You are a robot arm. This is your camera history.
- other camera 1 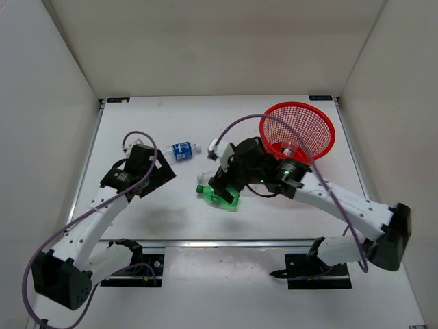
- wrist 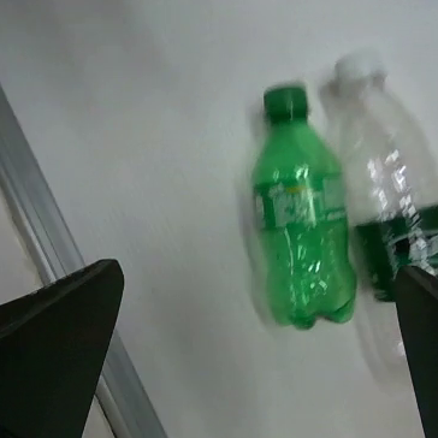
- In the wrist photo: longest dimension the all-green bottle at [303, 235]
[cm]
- 16.3 cm.
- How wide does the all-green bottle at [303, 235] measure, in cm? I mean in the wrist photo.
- 6.0 cm.
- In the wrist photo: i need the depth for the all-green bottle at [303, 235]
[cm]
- 30.4 cm.
